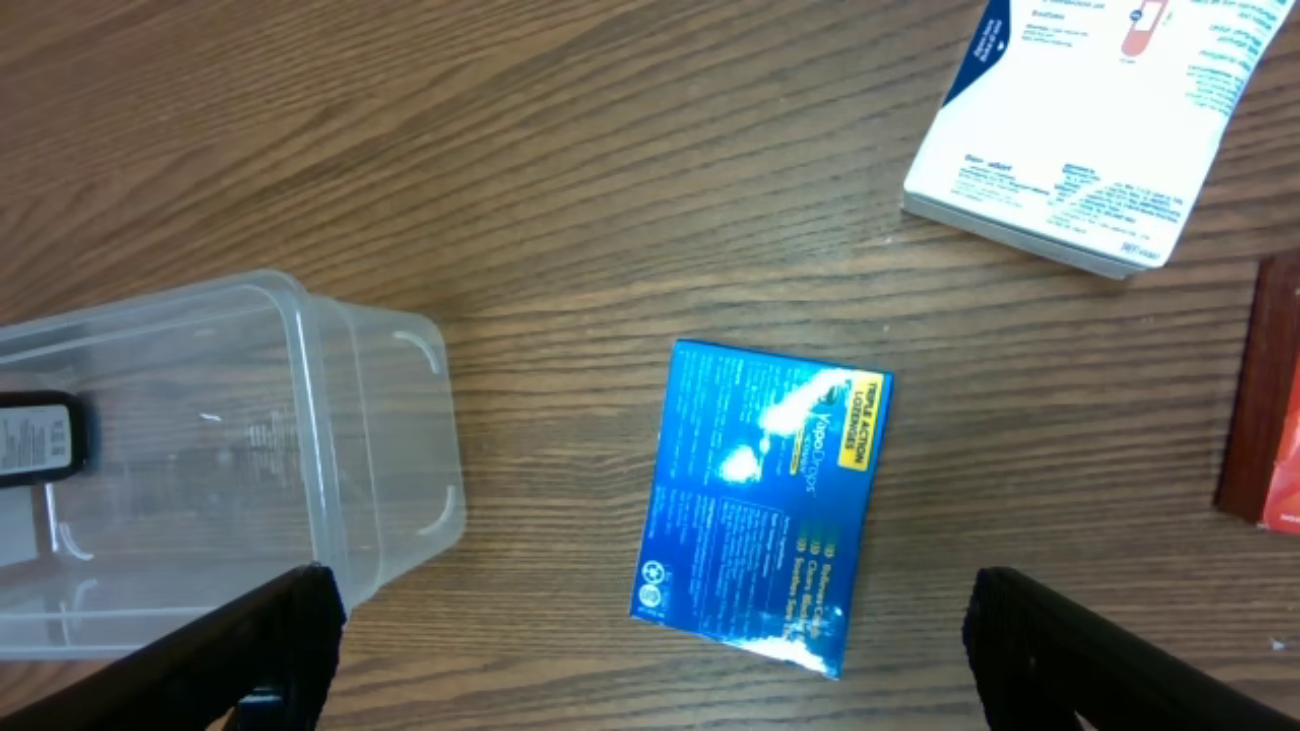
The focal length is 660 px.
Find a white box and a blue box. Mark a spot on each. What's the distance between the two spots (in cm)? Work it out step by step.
White box: at (1081, 122), depth: about 20.1 cm
Blue box: at (774, 419), depth: about 24.1 cm
Difference in the image plane: about 12.9 cm
Depth difference = 24.1 - 20.1 = 4.0 cm
Total distance = sqrt(difference in the image plane^2 + depth difference^2) = sqrt(12.9^2 + 4.0^2) = 13.5 cm
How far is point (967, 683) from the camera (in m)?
0.248
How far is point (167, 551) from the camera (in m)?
0.376
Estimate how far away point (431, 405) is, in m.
0.292
